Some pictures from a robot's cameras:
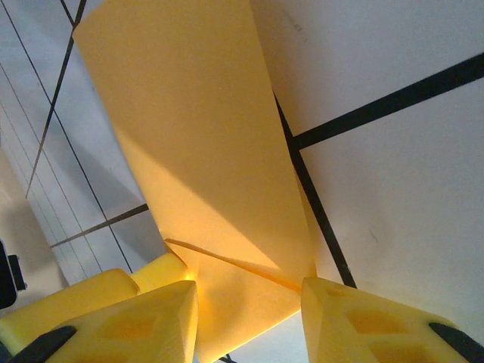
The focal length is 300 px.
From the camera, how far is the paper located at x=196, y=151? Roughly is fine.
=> Around 4 inches
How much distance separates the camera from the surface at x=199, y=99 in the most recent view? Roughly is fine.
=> Around 4 inches
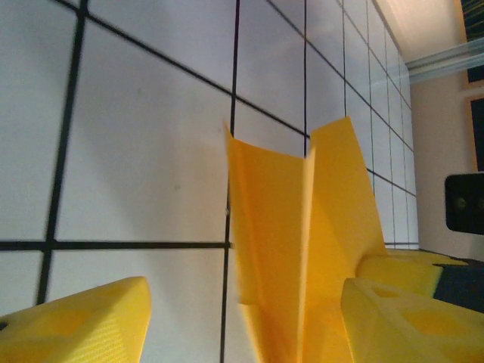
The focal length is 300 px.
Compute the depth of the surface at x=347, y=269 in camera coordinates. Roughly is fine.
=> Around 7 inches
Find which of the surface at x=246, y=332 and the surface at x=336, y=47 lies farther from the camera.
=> The surface at x=336, y=47
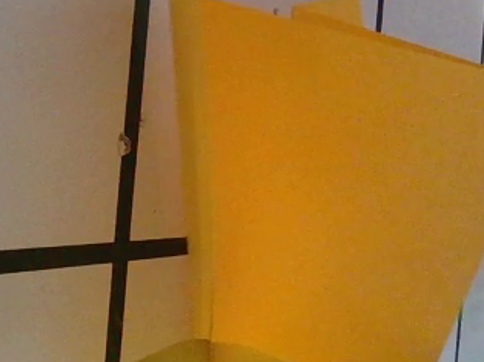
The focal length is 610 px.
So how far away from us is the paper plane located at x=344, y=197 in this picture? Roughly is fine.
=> Around 5 inches
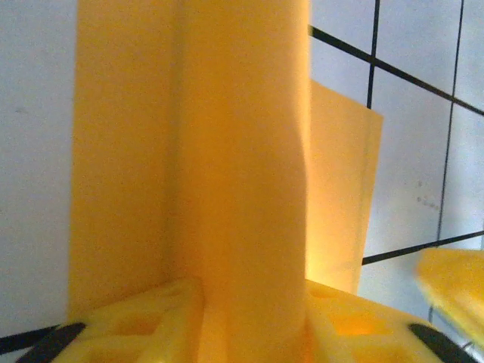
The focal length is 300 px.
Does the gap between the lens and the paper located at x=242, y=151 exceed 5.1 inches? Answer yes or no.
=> No
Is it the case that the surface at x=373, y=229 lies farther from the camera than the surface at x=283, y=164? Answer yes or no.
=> Yes
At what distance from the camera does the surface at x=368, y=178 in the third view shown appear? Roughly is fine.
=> Around 5 inches
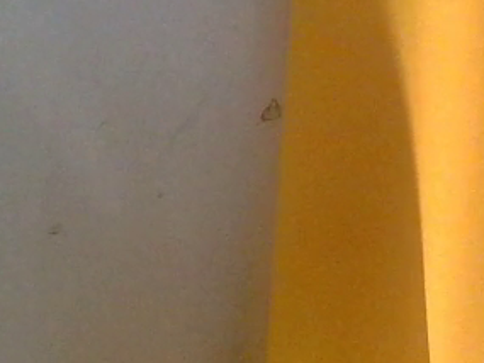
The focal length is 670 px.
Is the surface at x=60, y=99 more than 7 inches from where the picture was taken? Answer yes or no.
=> No
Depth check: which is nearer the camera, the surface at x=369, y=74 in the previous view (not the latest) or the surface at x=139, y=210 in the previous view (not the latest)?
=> The surface at x=139, y=210 in the previous view (not the latest)
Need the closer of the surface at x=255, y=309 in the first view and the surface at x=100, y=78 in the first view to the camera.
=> The surface at x=255, y=309 in the first view
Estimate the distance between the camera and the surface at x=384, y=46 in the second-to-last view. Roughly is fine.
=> Around 6 inches
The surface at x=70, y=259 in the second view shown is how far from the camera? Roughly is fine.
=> Around 5 inches
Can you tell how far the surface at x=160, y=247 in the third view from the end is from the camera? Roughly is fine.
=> Around 5 inches
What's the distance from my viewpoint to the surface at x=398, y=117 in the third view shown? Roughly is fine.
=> Around 5 inches
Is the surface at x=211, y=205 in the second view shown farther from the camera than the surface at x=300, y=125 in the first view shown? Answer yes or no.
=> Yes
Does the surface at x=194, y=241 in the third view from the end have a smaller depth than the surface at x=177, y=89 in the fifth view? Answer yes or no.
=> No
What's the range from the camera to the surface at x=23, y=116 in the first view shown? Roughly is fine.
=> Around 12 inches
